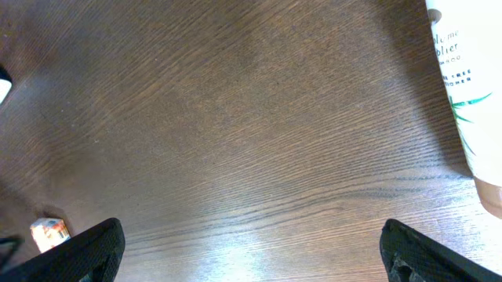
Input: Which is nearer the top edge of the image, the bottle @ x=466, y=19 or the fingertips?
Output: the bottle @ x=466, y=19
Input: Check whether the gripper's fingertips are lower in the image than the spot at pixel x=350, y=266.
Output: no
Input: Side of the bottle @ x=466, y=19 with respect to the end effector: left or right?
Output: right
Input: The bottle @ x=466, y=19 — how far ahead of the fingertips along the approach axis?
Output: 6 centimetres
